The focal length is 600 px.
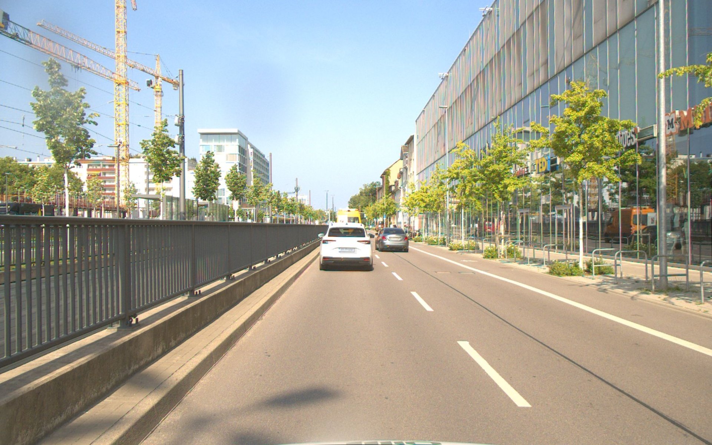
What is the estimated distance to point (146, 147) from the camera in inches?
1162

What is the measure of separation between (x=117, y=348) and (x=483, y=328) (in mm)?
5840

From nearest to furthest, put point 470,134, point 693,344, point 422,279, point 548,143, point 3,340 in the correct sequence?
1. point 3,340
2. point 693,344
3. point 422,279
4. point 548,143
5. point 470,134

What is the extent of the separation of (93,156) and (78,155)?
836 mm

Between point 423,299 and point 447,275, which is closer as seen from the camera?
point 423,299

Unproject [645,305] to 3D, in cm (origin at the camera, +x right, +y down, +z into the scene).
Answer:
(580, 169, 1225)

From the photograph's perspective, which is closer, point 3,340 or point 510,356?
point 3,340

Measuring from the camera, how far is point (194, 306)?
7415 millimetres

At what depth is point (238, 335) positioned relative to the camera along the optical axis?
7.88 m

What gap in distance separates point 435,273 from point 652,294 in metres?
7.53

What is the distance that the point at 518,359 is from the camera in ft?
23.3

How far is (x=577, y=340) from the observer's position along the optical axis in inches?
330

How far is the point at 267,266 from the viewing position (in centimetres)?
1480

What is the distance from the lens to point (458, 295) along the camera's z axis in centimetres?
1352

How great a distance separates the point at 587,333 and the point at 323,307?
4.68 metres

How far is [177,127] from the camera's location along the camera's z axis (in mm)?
33959

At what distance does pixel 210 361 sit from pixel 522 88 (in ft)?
117

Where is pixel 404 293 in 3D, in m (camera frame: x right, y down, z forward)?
(0.99, 1.63, 13.79)

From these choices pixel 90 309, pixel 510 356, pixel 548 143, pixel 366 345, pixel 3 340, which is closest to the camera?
pixel 3 340

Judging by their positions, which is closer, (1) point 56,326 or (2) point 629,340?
(1) point 56,326

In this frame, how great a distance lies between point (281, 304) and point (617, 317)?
6.18m

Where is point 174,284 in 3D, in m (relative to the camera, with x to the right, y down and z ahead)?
(-2.25, 0.75, 7.17)

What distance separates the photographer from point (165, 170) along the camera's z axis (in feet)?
97.7
